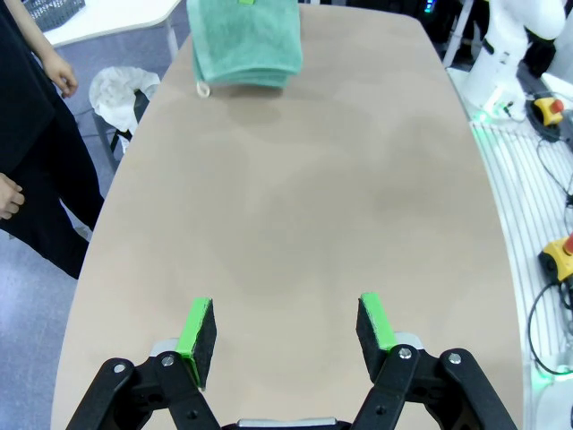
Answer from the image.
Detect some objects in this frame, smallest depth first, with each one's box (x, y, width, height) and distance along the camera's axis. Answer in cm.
white table: [52, 5, 471, 425], 46.2 cm
green towel: [187, 0, 116, 87], 46.6 cm
white table: [45, 0, 136, 60], 81.1 cm
white plastic bag: [89, 66, 71, 68], 118.7 cm

